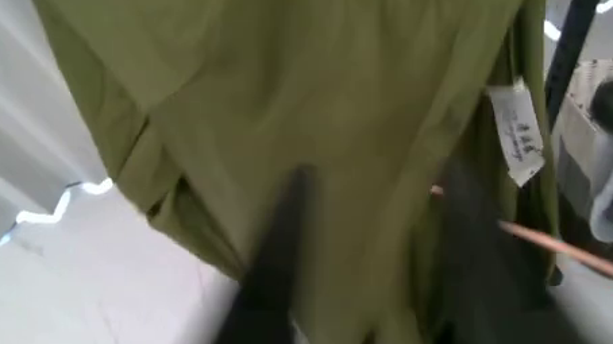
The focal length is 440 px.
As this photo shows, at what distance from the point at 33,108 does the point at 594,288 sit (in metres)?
1.645

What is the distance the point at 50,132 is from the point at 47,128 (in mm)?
16

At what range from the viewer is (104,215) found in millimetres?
1553

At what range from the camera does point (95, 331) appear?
1.321m

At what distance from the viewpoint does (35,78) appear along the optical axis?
1.269 metres

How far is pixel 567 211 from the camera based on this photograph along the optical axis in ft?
3.299

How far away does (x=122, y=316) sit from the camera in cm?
133.1

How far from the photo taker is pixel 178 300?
1.321m

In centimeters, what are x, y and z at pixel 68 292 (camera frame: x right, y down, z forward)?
(-74.4, 37.9, 141.3)

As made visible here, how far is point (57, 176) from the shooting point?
1.564 meters

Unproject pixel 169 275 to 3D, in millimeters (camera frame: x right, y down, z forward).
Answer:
(-419, 323, 1374)

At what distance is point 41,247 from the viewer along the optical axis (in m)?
1.527

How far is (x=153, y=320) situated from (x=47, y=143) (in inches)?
25.78

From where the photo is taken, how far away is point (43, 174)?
1.534 m

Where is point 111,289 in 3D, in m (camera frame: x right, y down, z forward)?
(-0.601, 0.366, 1.388)
